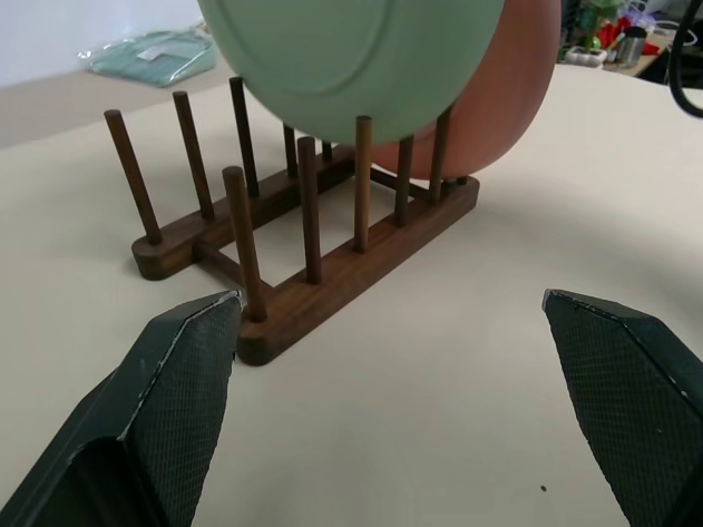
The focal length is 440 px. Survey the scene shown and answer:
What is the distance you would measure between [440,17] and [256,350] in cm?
16.2

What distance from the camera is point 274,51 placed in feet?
0.748

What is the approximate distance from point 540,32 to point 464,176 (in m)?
0.100

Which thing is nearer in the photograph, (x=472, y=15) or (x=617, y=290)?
(x=472, y=15)

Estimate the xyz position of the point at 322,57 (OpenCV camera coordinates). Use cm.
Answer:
(-1.4, -9.9, 21.1)

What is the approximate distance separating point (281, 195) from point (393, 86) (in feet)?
0.422

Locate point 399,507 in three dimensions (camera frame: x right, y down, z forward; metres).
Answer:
(0.017, 0.086, 0.153)

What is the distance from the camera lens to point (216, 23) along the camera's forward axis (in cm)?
24.5

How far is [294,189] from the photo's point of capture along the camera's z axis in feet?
1.023

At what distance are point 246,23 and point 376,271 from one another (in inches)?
5.89

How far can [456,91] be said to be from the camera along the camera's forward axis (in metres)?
0.211

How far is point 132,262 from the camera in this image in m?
0.265

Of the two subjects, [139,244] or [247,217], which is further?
[139,244]

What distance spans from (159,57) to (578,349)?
25.13 inches

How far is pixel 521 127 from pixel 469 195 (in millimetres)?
59

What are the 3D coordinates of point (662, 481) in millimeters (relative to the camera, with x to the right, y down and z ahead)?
(46, 33, 64)

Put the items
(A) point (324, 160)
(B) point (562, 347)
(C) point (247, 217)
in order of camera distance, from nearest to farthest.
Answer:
(B) point (562, 347)
(C) point (247, 217)
(A) point (324, 160)

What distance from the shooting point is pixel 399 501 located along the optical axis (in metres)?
0.154

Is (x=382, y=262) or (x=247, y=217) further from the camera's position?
(x=382, y=262)

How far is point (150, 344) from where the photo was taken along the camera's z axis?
7.0cm

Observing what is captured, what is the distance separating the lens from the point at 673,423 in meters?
0.062

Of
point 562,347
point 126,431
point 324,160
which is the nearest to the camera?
point 126,431

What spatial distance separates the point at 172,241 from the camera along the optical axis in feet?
0.840
